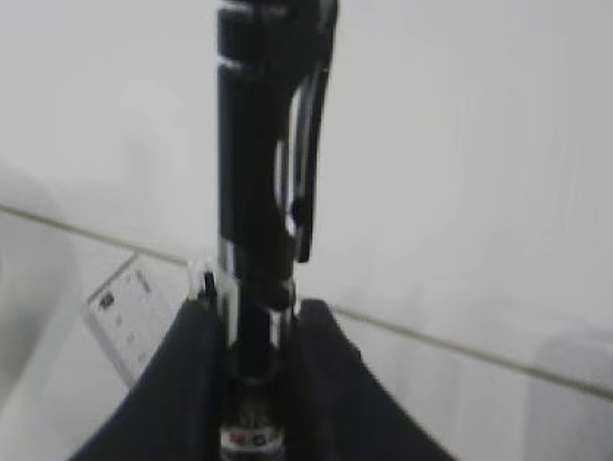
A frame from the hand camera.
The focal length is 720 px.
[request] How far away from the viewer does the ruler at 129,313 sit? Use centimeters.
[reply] 26.6 cm
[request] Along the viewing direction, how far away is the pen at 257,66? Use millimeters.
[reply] 95 mm
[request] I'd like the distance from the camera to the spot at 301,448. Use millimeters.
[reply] 100 mm
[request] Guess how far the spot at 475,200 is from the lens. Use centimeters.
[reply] 48.3 cm
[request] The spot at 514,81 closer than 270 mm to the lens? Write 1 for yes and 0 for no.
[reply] 0
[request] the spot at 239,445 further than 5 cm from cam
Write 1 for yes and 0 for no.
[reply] 1
